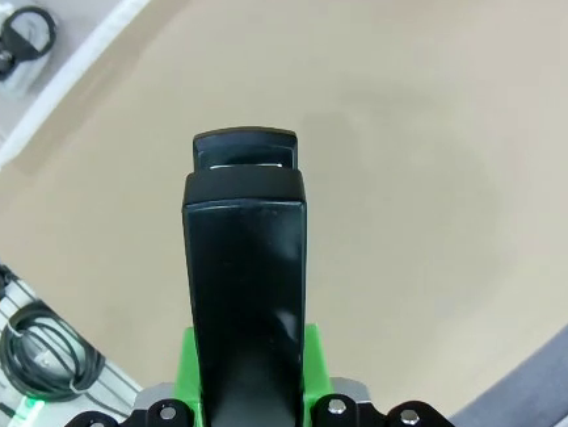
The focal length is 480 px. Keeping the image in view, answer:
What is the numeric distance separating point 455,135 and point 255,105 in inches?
6.77

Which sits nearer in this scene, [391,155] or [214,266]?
[214,266]

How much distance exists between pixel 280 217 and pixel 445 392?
460 mm

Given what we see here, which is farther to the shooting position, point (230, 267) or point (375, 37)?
point (375, 37)

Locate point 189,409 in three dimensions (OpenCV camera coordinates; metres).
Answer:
(-0.022, 0.046, 0.104)

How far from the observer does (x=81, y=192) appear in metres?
0.40

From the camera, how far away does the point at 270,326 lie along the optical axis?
0.11m

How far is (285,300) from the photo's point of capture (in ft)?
0.34

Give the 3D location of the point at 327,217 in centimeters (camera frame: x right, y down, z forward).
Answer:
(3.7, 0.3, 40.8)

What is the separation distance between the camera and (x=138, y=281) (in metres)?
0.42

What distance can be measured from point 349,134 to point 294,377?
29.7cm

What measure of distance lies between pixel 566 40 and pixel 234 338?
41.3 centimetres

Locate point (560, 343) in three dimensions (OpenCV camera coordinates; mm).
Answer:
(1035, 471, 1520)

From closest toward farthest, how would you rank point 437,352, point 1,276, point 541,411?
point 437,352 < point 1,276 < point 541,411

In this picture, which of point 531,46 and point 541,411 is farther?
point 541,411

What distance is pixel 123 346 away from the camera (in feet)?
1.46

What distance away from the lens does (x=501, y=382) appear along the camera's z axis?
5.160 ft

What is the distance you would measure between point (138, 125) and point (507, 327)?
0.41 meters

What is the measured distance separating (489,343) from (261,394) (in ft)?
1.37

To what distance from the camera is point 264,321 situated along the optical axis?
10.7cm

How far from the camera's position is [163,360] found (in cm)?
45.0

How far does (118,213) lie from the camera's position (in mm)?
402

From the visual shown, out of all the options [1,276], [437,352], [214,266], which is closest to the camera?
[214,266]
